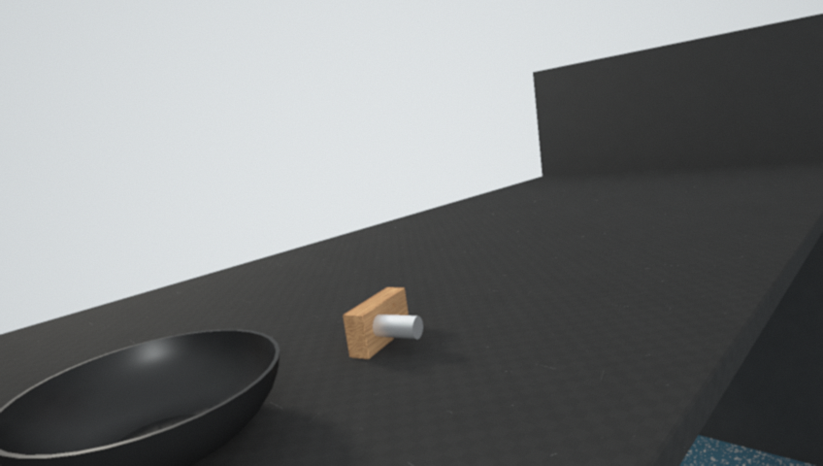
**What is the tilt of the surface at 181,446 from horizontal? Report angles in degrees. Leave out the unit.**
64

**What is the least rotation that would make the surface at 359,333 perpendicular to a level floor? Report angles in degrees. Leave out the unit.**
1

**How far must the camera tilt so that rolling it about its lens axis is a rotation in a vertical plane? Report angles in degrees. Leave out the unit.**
10

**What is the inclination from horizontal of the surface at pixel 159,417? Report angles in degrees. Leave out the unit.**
5

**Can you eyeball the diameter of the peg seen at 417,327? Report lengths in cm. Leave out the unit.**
2.1

